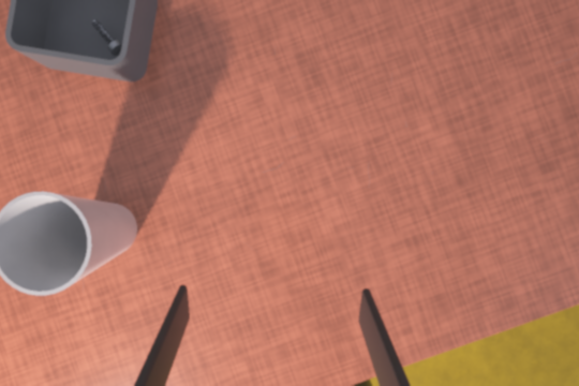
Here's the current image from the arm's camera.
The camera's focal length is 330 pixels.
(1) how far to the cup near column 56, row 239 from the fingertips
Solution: 27.2 cm
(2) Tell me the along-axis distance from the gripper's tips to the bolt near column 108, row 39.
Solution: 26.5 cm
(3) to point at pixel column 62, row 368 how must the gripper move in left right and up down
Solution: 22.8 cm left; 21.4 cm down
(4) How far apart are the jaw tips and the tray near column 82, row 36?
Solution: 36.7 cm
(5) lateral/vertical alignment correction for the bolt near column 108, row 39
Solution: 17.2 cm left; 11.5 cm up
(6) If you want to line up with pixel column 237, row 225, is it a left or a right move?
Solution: left
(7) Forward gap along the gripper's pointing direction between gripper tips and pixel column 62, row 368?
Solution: 16.0 cm
